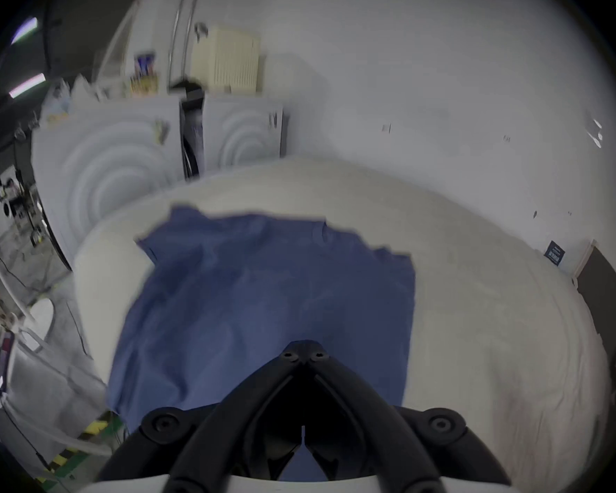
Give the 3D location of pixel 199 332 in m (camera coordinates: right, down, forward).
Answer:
(-0.112, 0.089, 0.173)

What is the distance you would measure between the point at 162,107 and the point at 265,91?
0.913m

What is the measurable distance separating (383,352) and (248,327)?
0.473 ft

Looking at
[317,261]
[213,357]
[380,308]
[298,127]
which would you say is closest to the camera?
[213,357]

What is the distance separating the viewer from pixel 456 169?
789 millimetres

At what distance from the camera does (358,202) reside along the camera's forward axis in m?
0.503

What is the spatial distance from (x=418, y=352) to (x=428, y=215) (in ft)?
1.526

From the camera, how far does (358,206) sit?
0.481 m

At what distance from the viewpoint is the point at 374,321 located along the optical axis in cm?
21.3

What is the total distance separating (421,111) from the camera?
0.752m

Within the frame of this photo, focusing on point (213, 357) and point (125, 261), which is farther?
point (125, 261)

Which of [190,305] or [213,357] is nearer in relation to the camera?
[213,357]

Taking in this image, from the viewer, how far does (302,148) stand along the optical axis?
46.81 inches

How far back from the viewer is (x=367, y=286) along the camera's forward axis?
0.841ft

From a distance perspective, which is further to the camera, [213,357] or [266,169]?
[266,169]

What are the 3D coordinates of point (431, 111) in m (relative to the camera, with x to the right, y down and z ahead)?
(0.619, -0.681, 0.723)

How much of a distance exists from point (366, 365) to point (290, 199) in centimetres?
38.8

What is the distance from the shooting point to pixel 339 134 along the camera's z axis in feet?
3.384

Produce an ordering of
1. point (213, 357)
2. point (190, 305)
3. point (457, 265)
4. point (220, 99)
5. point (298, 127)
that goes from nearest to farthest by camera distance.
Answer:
point (213, 357)
point (190, 305)
point (457, 265)
point (220, 99)
point (298, 127)

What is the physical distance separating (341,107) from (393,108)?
0.294m

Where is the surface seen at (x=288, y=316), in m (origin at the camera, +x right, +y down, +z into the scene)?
(-0.020, 0.073, 0.197)

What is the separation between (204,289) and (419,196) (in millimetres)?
780

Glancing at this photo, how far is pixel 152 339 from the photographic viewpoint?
14.8cm
